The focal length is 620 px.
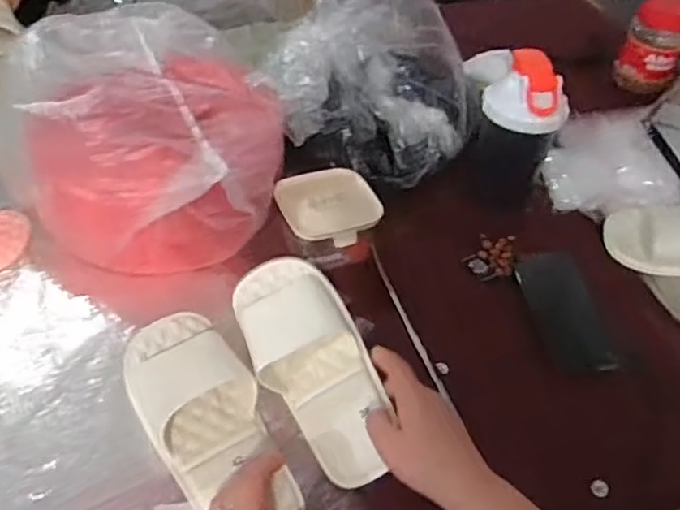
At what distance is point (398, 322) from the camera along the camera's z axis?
0.67 metres

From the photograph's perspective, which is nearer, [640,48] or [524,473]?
[524,473]

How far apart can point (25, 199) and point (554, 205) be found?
67.0 cm

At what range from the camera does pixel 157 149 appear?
0.66m

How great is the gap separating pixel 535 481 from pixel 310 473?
28.3 centimetres

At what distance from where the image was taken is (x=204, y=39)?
0.79 metres

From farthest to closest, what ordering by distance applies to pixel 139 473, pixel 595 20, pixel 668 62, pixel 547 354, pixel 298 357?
pixel 595 20, pixel 668 62, pixel 547 354, pixel 298 357, pixel 139 473

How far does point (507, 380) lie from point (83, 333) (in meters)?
0.47

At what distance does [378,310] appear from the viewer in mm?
688

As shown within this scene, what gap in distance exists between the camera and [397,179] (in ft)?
2.76

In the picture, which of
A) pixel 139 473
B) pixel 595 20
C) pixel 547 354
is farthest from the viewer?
pixel 595 20

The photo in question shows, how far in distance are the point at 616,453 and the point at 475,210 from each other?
0.37 m

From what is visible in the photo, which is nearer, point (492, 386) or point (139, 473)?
point (139, 473)

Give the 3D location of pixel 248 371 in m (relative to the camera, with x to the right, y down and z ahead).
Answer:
(-0.086, 0.109, 0.584)

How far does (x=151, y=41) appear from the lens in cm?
80.6

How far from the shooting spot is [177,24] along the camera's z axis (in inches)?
31.57

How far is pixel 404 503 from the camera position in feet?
1.73

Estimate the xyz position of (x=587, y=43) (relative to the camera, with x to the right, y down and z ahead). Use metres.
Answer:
(0.590, -0.505, 1.488)

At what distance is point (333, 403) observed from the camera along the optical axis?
0.58 metres

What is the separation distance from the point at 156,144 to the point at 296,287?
21.5cm

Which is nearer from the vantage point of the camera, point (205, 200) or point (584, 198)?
point (205, 200)

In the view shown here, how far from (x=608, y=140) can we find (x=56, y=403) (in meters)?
0.85

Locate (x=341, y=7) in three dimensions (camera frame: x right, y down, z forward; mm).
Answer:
(2, -334, 843)
